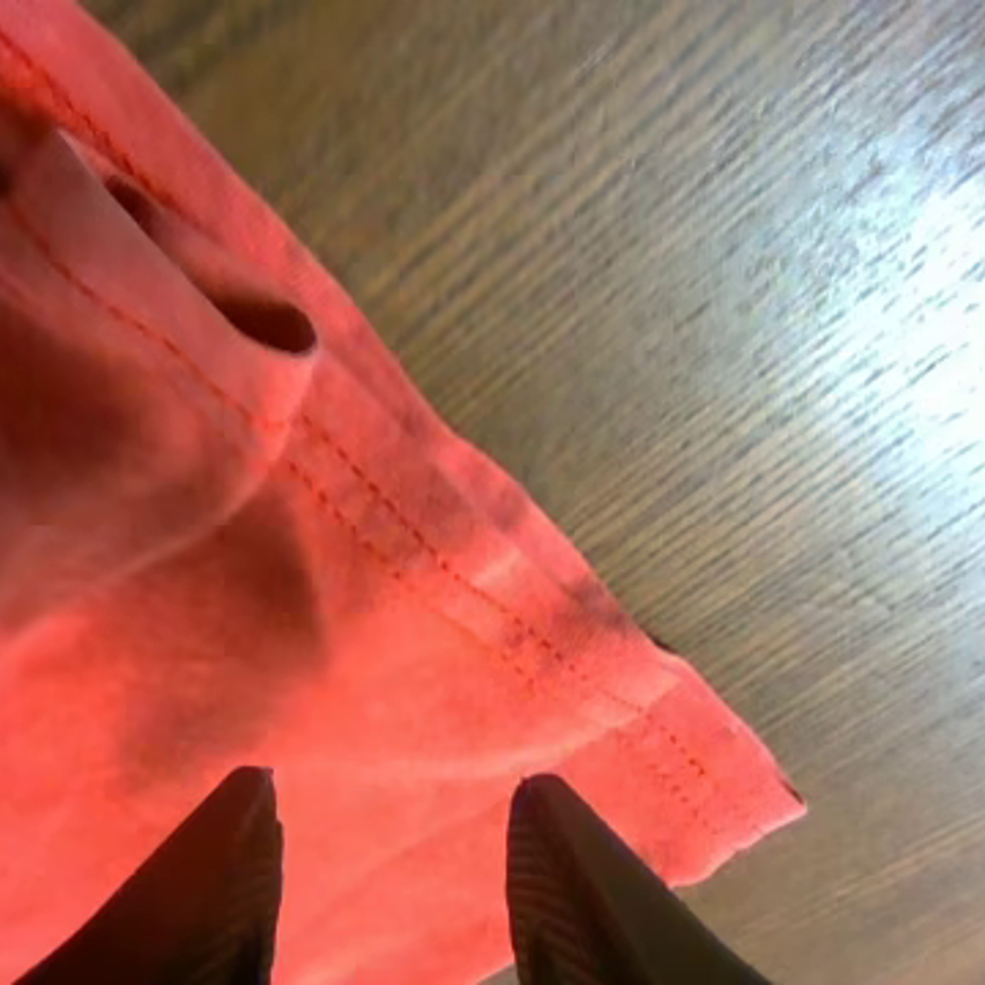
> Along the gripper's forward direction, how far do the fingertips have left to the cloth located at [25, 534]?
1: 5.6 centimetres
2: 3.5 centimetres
2
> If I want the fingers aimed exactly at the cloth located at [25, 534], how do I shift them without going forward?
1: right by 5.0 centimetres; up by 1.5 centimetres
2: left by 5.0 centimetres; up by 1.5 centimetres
2
